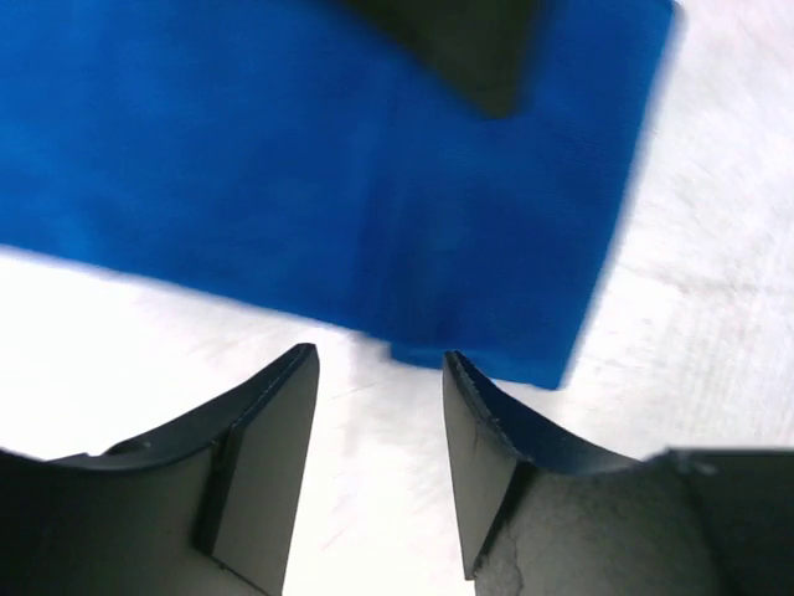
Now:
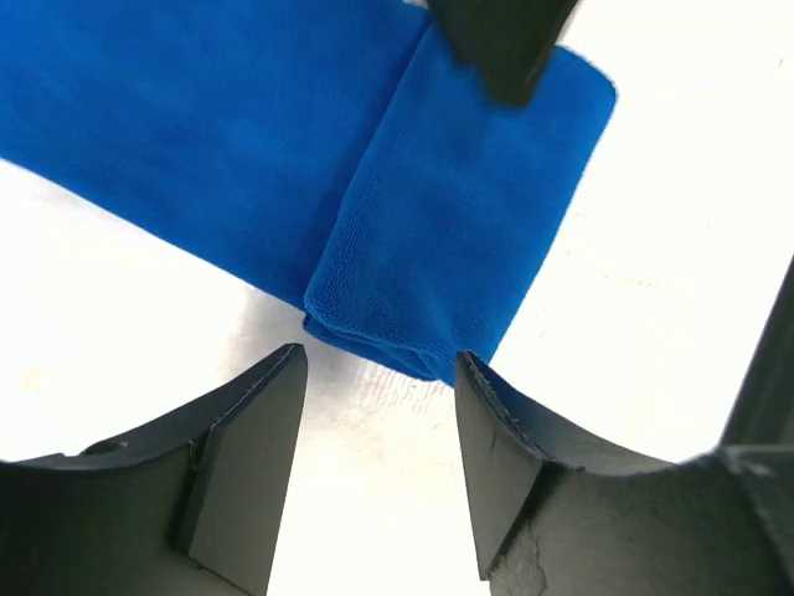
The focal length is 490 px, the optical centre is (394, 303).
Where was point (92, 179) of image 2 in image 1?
[149, 275]
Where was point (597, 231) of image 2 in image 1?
[669, 237]
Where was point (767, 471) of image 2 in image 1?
on the gripper
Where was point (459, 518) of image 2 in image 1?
hidden
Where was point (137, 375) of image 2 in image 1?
hidden
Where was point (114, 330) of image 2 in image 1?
[193, 402]
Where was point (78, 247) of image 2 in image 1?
[151, 335]
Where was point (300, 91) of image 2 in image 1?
[311, 154]
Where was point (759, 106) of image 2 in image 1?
out of view
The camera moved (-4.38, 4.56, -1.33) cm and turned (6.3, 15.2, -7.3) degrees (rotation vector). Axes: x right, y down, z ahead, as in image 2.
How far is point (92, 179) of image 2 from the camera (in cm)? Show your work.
In image 1: (149, 275)
Lens distortion: small
With the camera's turn undone = (149, 275) rotated by (-6.3, -15.2, 7.3) degrees = (-38, 283)
Disparity in x = -38 - 92 = -130 px
Pixels from centre = -38 - 394 = -432 px
Depth = (focal length * move right - pixels from centre * move ahead) / disparity = (490 * (-4.38) - (-432) * (-1.33)) / (-130) = (-2146.2 - 574.56) / (-130) = -2720.76 / (-130) = 20.9 cm
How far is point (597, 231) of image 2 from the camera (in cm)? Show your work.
In image 1: (669, 237)
Lens distortion: small
With the camera's turn undone = (669, 237) rotated by (-6.3, -15.2, 7.3) degrees = (518, 319)
Disparity in y = 319 - 231 = 88 px
Pixels from centre = 319 - 303 = 16 px
Depth = (focal length * move down - pixels from centre * move ahead) / disparity = (490 * 4.56 - 16 * (-1.33)) / 88 = (2234.4 - (-21.28)) / 88 = 2255.68 / 88 = 25.6 cm
